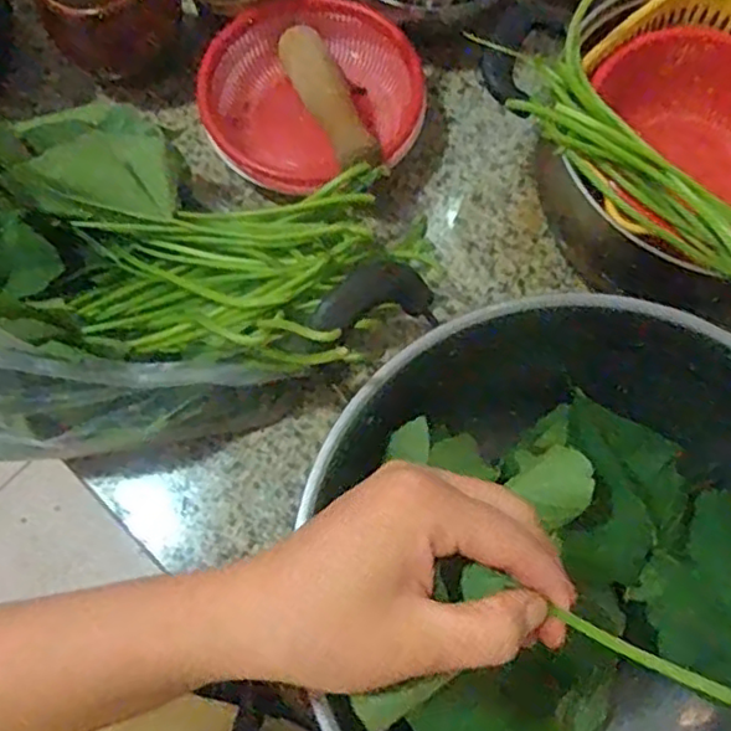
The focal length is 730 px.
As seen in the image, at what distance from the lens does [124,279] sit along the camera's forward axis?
51.6 cm

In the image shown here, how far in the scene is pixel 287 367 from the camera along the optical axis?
1.622 ft

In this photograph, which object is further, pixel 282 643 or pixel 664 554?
pixel 664 554

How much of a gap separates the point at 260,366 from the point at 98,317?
0.117 m

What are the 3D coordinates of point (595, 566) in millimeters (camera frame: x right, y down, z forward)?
(152, 133, 482)

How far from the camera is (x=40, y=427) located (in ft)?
1.579

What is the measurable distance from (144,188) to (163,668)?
35.6cm

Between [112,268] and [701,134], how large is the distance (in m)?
0.446

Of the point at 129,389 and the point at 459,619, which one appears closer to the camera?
the point at 459,619

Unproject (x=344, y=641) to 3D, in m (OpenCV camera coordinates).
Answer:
(-0.006, 0.088, 0.236)

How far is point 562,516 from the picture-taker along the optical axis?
441mm

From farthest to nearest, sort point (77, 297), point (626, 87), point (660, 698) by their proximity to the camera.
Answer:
point (626, 87) → point (77, 297) → point (660, 698)

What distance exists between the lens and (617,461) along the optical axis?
0.480 m

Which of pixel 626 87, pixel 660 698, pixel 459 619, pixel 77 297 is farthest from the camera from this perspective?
pixel 626 87

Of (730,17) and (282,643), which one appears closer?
(282,643)

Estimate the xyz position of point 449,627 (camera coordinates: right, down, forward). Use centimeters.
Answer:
(2.7, 8.3, 23.5)

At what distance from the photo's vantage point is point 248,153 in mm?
618

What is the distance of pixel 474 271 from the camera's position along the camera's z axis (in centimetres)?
58.7

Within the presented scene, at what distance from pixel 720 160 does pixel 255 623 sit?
49.5 centimetres

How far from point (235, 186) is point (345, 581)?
17.87 inches

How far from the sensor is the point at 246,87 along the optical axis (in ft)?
2.071

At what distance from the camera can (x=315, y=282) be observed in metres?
0.467

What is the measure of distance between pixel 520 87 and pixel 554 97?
0.080 ft
